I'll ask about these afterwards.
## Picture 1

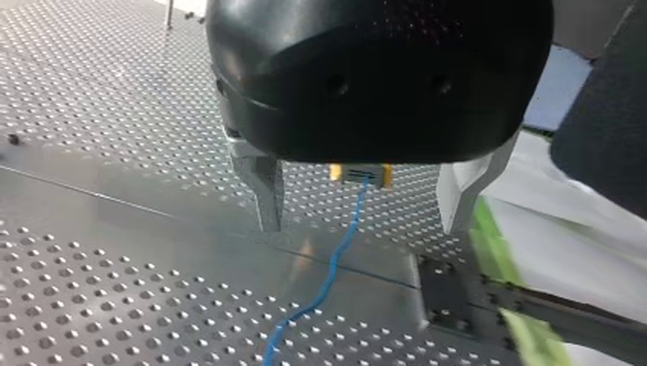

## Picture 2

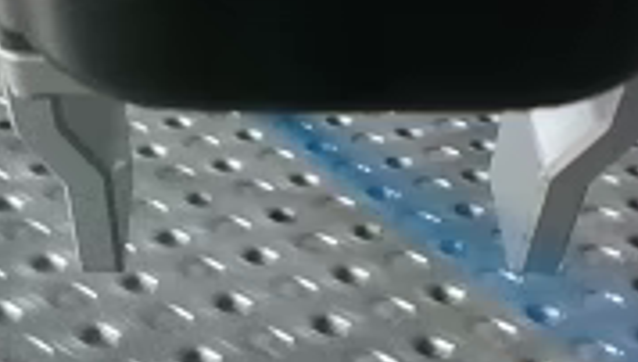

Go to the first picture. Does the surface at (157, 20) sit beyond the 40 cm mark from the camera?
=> Yes.
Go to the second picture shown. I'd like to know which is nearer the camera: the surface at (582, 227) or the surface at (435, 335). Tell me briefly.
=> The surface at (435, 335) is in front.
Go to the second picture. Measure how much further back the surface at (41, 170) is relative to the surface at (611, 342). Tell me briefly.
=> Looks like 4.5 cm.
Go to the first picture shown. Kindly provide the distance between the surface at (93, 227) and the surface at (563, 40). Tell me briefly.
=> My estimate is 151.7 cm.
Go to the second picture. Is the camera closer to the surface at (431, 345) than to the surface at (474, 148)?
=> Yes.
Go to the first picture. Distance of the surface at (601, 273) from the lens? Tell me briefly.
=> Depth: 60.1 cm.
